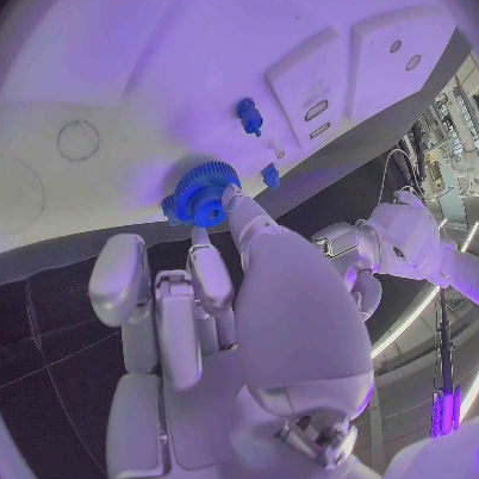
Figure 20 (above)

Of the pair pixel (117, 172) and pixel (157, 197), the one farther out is pixel (157, 197).
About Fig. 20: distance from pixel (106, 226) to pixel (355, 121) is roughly 31.6 centimeters
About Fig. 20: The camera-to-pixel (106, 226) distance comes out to 13.1 centimeters.
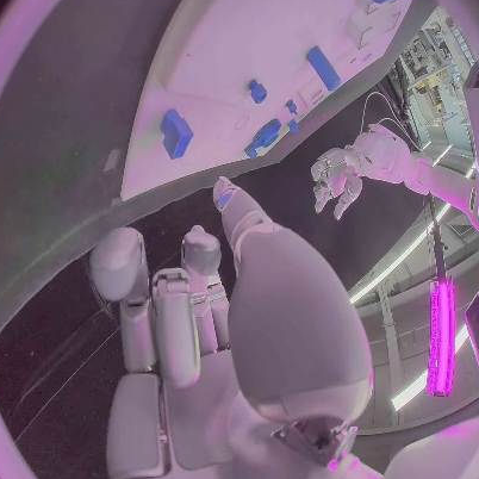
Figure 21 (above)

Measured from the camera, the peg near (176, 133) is 10.2 centimeters away.
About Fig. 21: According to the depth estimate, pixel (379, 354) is 168.3 centimeters from the camera.
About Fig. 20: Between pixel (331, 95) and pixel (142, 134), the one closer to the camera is pixel (142, 134).
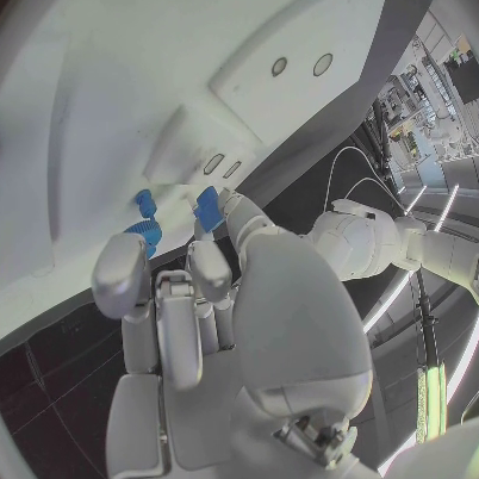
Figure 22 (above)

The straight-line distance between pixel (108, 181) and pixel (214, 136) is 8.1 centimeters.
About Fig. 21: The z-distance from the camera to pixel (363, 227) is 111.3 centimeters.
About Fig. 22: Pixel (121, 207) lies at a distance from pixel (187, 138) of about 7.1 centimeters.
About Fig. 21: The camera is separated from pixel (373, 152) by 26.5 centimeters.
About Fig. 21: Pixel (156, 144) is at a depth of 12.5 centimeters.
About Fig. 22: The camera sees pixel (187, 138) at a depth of 9.9 centimeters.
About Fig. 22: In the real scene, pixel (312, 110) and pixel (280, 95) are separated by 8.9 centimeters, point to point.
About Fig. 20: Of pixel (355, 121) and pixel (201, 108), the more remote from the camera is pixel (355, 121).
